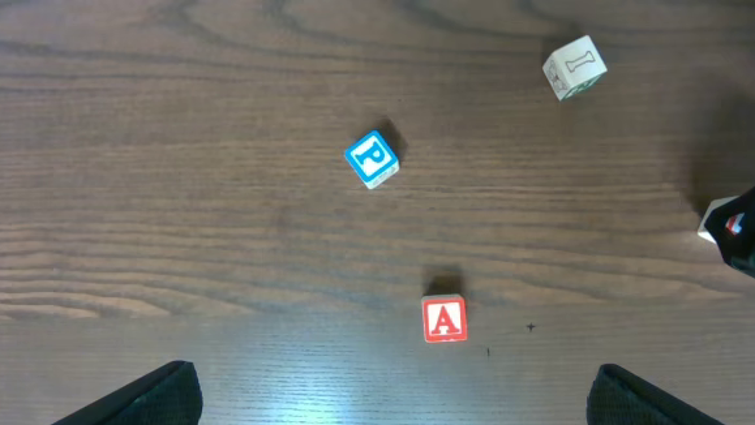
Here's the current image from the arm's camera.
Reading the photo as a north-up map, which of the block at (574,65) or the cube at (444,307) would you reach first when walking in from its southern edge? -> The cube
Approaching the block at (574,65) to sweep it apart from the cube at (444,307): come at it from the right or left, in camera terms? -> Left
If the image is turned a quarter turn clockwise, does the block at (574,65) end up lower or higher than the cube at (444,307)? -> Lower
